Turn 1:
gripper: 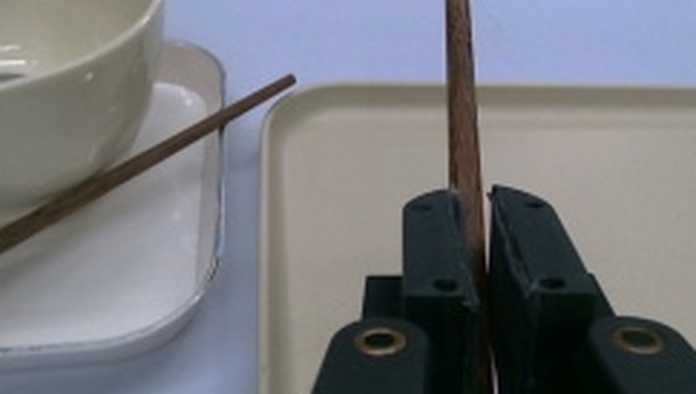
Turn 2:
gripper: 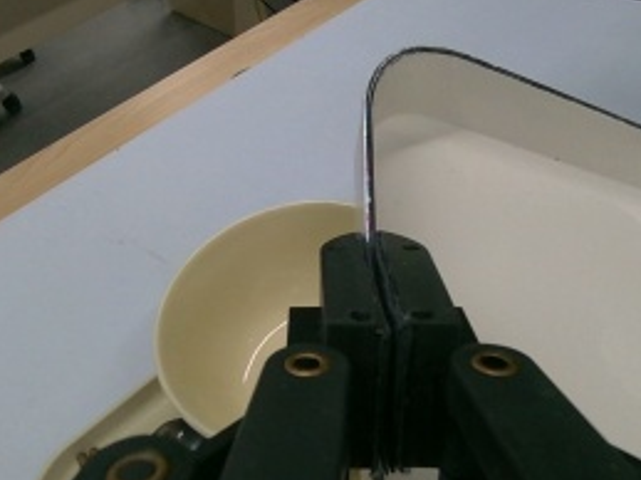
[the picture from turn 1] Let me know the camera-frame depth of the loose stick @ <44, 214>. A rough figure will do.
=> roughly 19 cm
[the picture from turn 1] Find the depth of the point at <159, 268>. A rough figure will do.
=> roughly 20 cm
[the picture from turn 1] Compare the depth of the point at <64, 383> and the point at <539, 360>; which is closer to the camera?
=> the point at <539, 360>
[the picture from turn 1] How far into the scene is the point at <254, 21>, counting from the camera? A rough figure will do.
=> roughly 32 cm
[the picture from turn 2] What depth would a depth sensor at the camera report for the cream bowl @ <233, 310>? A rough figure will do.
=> roughly 27 cm
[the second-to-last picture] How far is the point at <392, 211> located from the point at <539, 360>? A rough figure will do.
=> roughly 15 cm
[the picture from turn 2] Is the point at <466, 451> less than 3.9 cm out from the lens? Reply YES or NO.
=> NO
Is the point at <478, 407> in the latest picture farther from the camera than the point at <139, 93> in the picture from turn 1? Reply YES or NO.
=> NO
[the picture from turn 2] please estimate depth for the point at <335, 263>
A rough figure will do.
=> roughly 10 cm
